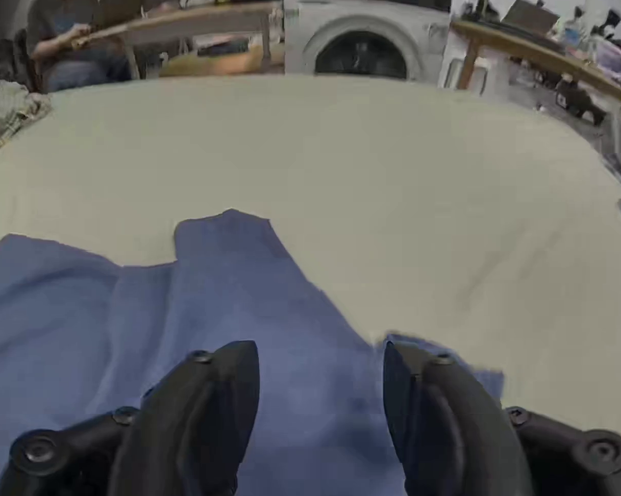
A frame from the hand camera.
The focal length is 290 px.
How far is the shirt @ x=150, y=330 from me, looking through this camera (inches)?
7.7
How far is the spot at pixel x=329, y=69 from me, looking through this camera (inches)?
36.9
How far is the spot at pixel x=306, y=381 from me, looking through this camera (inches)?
7.0
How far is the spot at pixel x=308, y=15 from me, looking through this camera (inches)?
30.1
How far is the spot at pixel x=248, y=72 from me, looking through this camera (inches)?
42.3
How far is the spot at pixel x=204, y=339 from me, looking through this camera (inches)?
7.6
